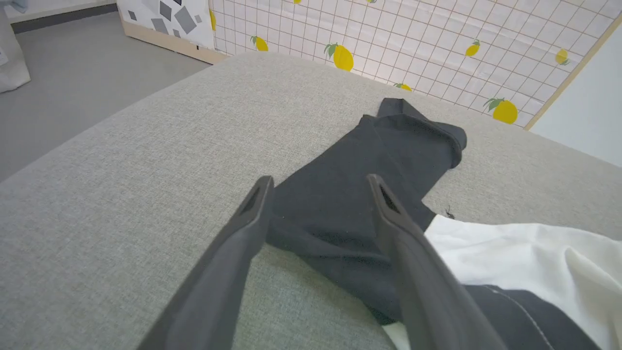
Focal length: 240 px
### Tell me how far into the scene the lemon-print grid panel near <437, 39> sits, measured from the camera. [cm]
73 centimetres

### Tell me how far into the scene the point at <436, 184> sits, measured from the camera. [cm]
21 centimetres

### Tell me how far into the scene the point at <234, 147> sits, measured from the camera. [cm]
22 centimetres

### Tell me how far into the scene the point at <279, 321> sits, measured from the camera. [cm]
13 centimetres

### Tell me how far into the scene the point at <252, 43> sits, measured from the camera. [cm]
95 centimetres

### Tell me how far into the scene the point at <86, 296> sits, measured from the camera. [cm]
12 centimetres

